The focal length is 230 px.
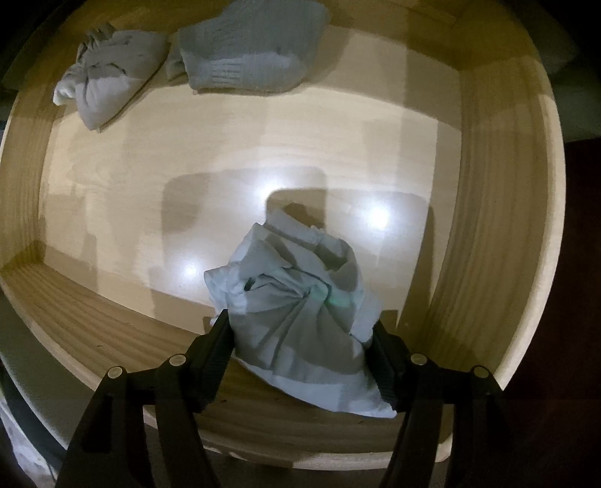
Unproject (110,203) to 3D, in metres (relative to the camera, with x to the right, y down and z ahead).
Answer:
(-0.133, -0.036, 0.120)

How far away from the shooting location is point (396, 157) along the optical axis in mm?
106

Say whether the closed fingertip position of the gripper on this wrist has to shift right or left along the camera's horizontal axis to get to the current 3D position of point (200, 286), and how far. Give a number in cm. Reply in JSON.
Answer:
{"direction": "left", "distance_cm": 6.0}

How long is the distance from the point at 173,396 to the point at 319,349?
2.25 inches

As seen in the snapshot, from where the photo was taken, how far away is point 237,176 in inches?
4.44

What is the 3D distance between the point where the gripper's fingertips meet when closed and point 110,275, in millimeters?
145

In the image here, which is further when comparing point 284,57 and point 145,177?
point 145,177

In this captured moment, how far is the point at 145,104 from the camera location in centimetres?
10.5

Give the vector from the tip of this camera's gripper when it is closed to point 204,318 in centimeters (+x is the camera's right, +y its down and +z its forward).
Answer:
(-6.0, 0.3, 0.3)

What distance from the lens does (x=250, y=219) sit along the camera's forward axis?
0.385ft

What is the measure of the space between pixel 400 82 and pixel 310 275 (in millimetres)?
120

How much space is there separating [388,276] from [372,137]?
0.245 feet

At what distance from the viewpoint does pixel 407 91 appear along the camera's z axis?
0.097 metres

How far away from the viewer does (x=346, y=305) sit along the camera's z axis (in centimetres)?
9.3

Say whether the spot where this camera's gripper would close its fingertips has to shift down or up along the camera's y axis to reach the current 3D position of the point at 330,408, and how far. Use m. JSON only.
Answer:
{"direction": "down", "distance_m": 0.031}

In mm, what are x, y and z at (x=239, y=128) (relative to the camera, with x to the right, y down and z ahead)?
(-32, -67, 107)

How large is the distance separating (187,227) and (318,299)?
0.083 metres

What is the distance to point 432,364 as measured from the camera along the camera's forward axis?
0.218 feet

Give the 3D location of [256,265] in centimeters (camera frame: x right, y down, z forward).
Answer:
(-1.8, 0.5, 9.7)

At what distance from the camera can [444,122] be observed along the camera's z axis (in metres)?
0.099

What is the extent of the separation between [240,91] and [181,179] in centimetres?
6.1

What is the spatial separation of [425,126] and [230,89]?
4.40 inches

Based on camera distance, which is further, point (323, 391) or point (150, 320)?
point (150, 320)

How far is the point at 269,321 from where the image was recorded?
3.64 inches

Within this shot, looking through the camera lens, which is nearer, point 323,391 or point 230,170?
point 323,391
